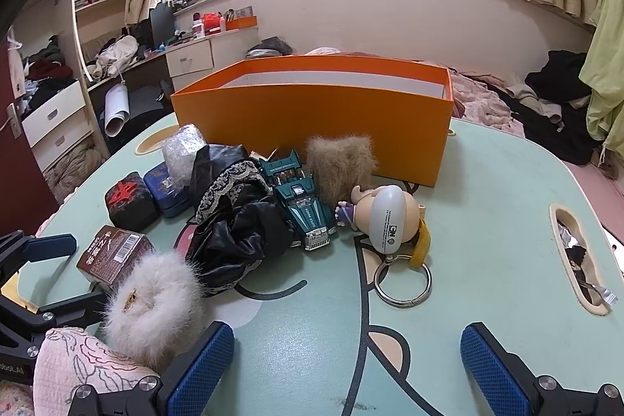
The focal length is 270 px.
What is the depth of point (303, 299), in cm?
12.9
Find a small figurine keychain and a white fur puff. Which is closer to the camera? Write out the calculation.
Small figurine keychain: at (385, 213), depth ≈ 12.5 cm
White fur puff: at (153, 321), depth ≈ 8.9 cm
Compare the depths: 8.9 < 12.5
Closer to the camera: white fur puff
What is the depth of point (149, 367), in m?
0.085
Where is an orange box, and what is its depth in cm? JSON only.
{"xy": [268, 103], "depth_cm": 17.6}
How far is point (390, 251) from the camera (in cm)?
13.5
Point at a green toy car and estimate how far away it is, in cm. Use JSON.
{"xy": [295, 188], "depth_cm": 14.5}
